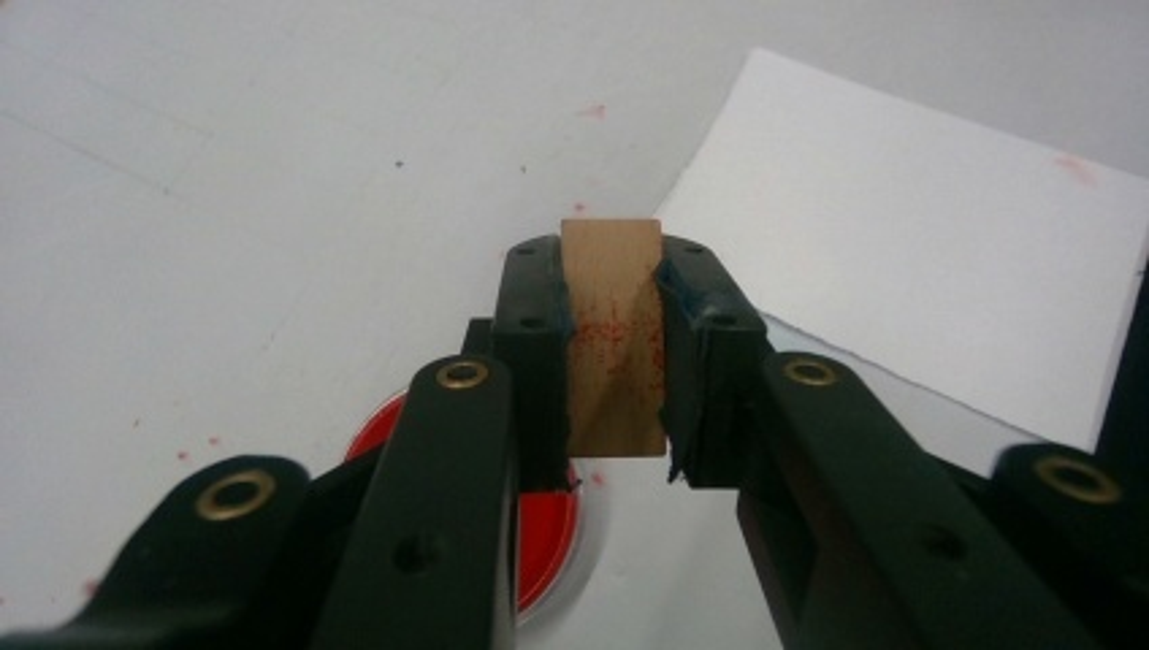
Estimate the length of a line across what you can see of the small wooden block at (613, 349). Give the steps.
Actual span: about 4.1 cm
Edges: (610, 219), (616, 455)
Apparent span = sqrt((616 - 610)^2 + (455 - 219)^2) = 236 px
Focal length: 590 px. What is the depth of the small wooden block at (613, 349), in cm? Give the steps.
Distance = focal length * actual span / apparent span = 590 * 4.1 / 236 = 10.2 cm
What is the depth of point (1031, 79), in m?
0.22
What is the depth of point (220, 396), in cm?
21.2
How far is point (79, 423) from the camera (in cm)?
21.3
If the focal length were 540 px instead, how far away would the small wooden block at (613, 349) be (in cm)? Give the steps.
Distance = focal length * actual span / apparent span = 540 * 4.1 / 236 = 9.4 cm
